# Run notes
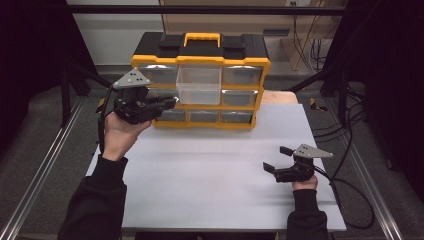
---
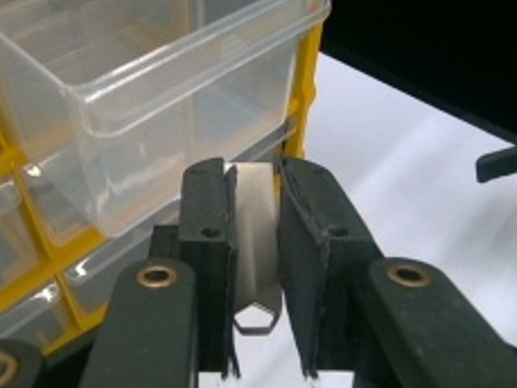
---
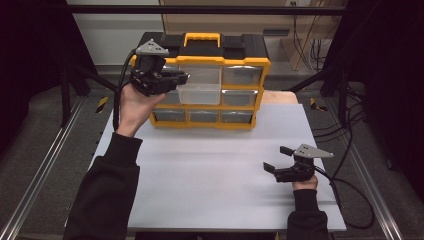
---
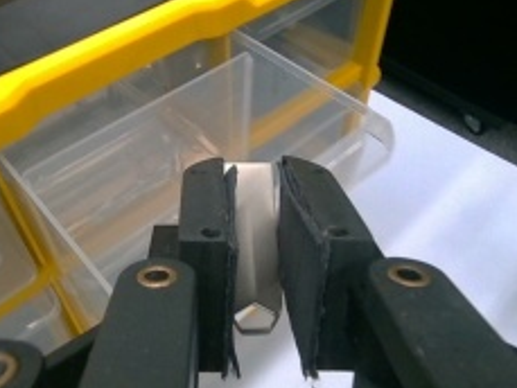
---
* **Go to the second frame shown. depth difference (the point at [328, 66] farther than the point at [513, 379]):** 0.62 meters
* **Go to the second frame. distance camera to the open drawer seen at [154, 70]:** 0.15 meters
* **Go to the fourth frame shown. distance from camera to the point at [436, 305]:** 0.07 meters
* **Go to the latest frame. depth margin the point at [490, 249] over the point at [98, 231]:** 0.29 meters
